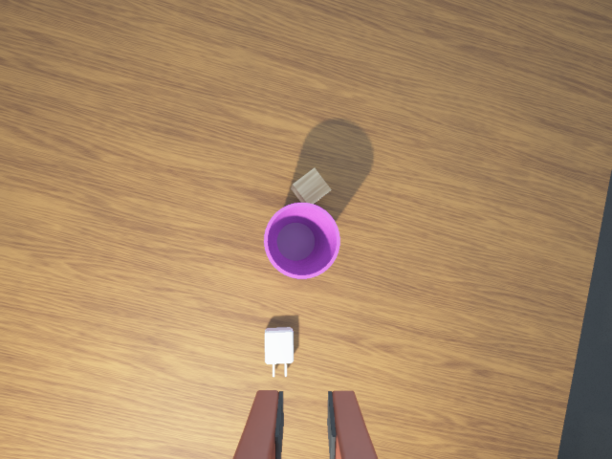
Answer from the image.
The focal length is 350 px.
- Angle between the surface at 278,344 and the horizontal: 0 degrees
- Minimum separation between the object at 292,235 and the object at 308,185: 1.1 centimeters
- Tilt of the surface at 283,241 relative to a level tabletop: 0 degrees
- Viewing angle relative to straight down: 7 degrees
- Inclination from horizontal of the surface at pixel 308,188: 0 degrees
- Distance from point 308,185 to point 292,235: 6.0 centimeters
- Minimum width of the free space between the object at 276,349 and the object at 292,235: 6.8 centimeters
